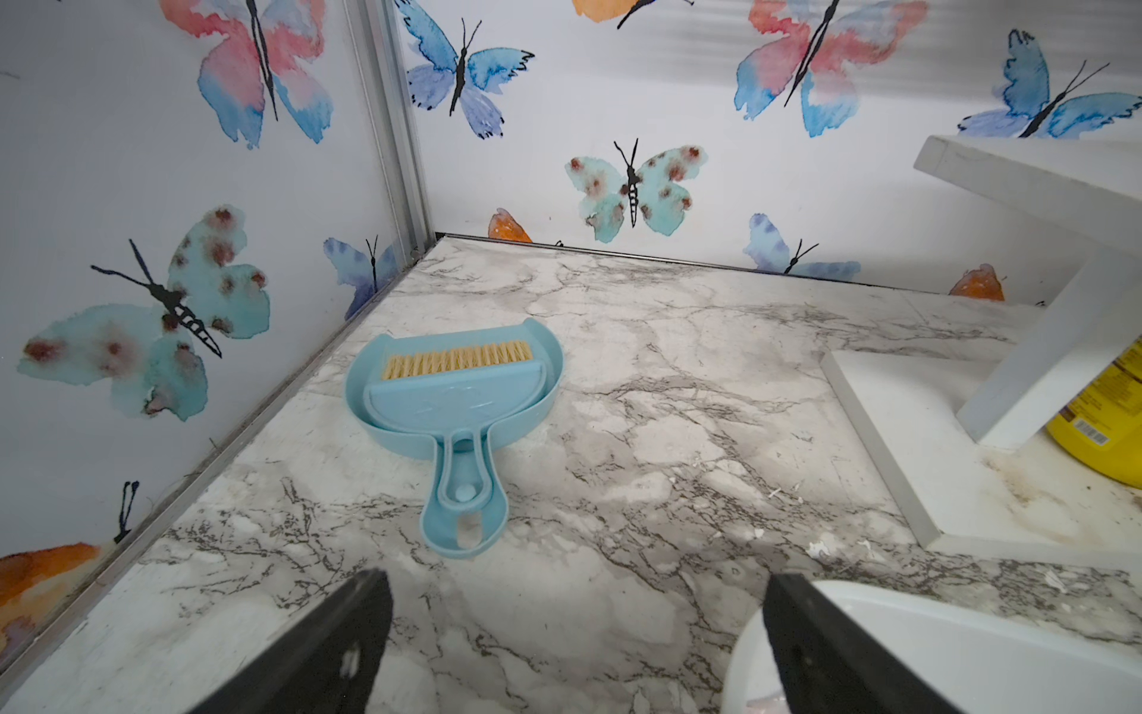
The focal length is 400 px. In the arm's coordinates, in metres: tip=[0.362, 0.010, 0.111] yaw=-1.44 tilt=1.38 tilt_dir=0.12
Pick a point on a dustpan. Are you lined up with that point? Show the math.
Dustpan: pixel (412, 447)
Spot straight below the gripper: below the image
Gap right in the image ≈ -0.089 m
Gap up in the image ≈ 0.111 m
Image right, in the arm's axes = (cos(yaw), sin(yaw)) = (cos(-1.44), sin(-1.44)) = (0.130, -0.991)
Image up, in the arm's axes = (-sin(yaw), cos(yaw)) = (0.991, 0.130)
Move = gap right · image right + gap up · image up = -0.089 · (0.130, -0.991) + 0.111 · (0.991, 0.130) = (0.098, 0.103) m
Goal = tip + move = (0.362, 0.010) + (0.098, 0.103) = (0.460, 0.113) m
Distance to move = √(0.098² + 0.103²) = 0.142 m
Lined up (within 0.02 m)? 0.142 ≥ 0.02, so no
